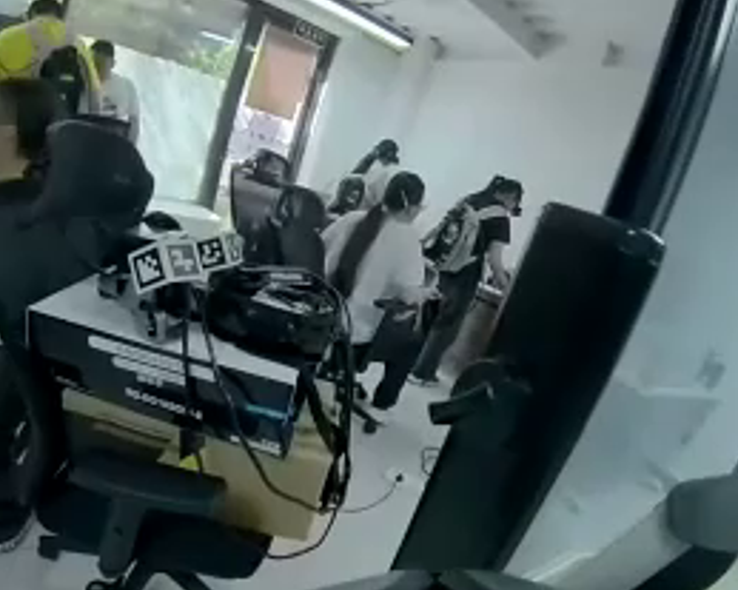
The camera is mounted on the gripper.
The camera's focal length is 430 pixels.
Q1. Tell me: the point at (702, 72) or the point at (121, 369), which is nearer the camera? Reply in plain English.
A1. Of the point at (702, 72) and the point at (121, 369), the shallower in depth is the point at (702, 72).

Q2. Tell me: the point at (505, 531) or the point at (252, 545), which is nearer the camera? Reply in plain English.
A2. Of the point at (505, 531) and the point at (252, 545), the shallower in depth is the point at (505, 531).

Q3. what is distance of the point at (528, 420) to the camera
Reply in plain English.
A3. The camera's distance to the point at (528, 420) comes out to 4.6 in.

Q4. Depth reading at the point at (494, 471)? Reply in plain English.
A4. The z-distance from the camera to the point at (494, 471) is 4.8 in.

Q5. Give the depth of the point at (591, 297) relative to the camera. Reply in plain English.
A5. The distance between the lens and the point at (591, 297) is 4.3 in.

